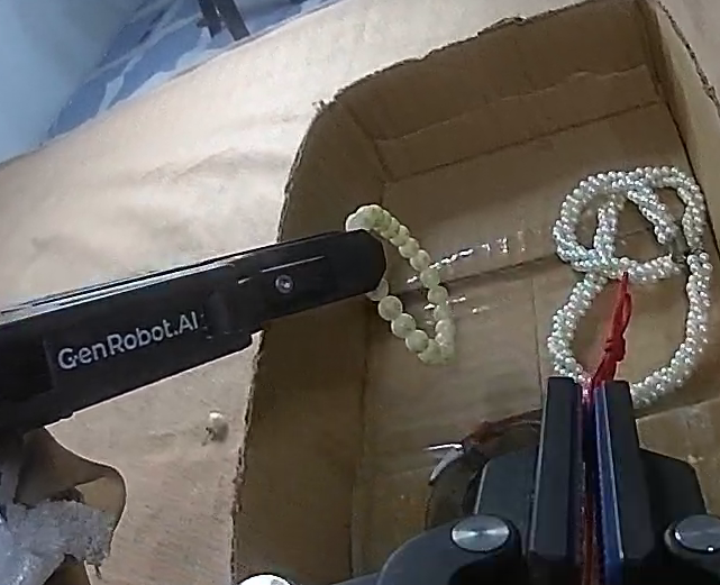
Pixel (418, 115) and pixel (655, 241): which of them is farther from the lens? Return JSON. Answer: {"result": "pixel (418, 115)"}
Find the distance between pixel (356, 485) and the camera. Answer in inches. Return JSON. Answer: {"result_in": 10.5}
Work out how far pixel (559, 245) is from the camera's viewpoint. Answer in inches. Return JSON. Answer: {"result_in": 10.8}
Depth estimate for pixel (78, 350), please. Answer in inches. Return JSON. Answer: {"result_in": 4.9}
What depth does the camera see pixel (498, 465) at, in inches? Return JSON. Answer: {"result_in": 4.0}
